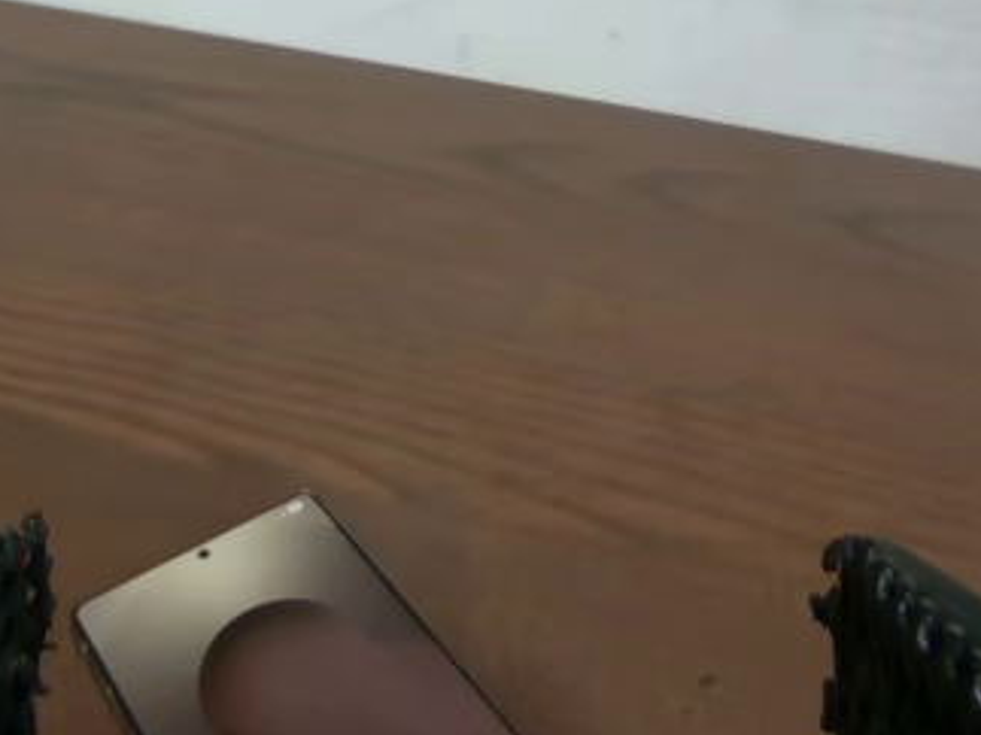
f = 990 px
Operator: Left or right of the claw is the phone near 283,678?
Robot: left
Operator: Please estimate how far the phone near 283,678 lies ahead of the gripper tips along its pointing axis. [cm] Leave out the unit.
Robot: 11.1
